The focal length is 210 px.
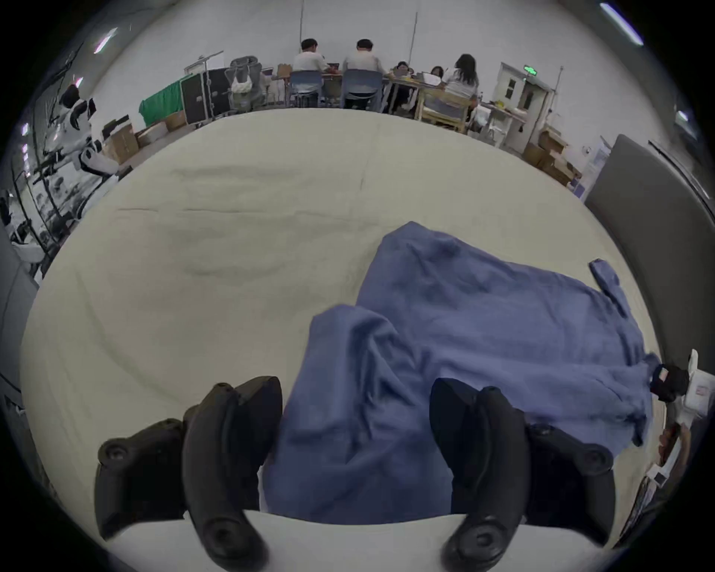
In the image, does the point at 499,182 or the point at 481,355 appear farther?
the point at 499,182

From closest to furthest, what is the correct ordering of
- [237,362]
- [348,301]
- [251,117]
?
1. [237,362]
2. [348,301]
3. [251,117]

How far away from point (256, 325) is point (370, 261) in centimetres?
11.1

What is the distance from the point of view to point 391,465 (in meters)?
0.09

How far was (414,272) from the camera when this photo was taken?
0.570ft

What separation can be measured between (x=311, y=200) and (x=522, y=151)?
6860 millimetres

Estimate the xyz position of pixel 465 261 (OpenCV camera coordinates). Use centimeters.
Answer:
(10.0, -2.4, 18.0)

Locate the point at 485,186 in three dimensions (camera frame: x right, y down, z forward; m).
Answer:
(0.253, -0.200, 0.341)

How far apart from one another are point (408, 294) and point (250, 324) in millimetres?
124

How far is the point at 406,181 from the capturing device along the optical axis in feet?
0.97

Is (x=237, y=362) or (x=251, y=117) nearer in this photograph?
(x=237, y=362)

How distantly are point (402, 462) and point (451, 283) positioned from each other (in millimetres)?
143

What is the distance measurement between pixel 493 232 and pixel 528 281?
3.68 inches

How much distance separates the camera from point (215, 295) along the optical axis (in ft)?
0.50

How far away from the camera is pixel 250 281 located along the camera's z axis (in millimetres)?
166

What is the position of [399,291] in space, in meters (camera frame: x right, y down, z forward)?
(0.033, 0.003, 0.164)

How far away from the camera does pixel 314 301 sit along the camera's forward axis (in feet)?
0.53

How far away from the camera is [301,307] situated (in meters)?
0.16

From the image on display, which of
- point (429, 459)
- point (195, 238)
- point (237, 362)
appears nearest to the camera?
point (429, 459)

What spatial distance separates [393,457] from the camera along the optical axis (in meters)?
0.10

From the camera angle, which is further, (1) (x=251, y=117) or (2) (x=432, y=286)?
(1) (x=251, y=117)

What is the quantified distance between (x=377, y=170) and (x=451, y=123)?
2460 mm

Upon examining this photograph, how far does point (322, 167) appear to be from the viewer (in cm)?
29.8
